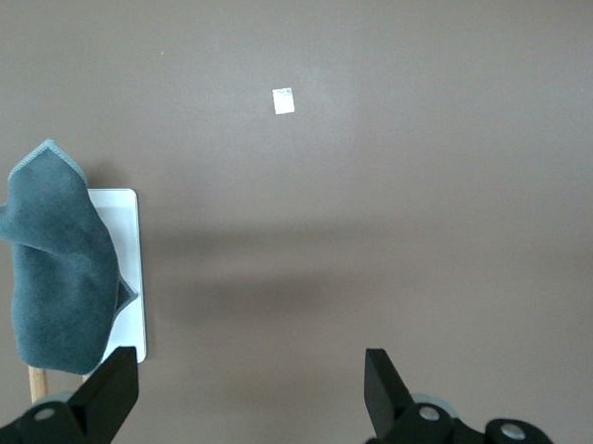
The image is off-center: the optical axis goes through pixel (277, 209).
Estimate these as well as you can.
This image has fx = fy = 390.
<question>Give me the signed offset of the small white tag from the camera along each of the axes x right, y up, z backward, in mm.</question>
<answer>5, 143, -487</answer>
